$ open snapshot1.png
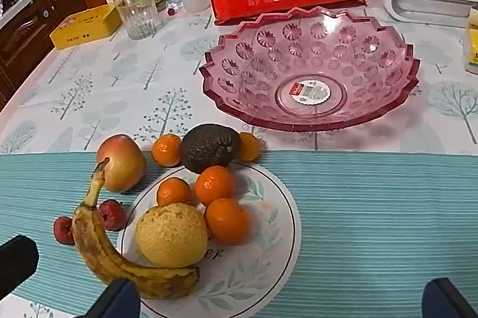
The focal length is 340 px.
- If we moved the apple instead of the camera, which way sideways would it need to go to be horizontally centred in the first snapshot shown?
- right
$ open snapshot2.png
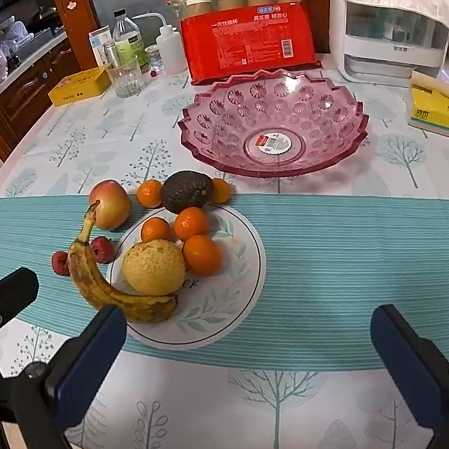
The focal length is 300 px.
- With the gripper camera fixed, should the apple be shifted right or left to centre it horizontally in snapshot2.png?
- right
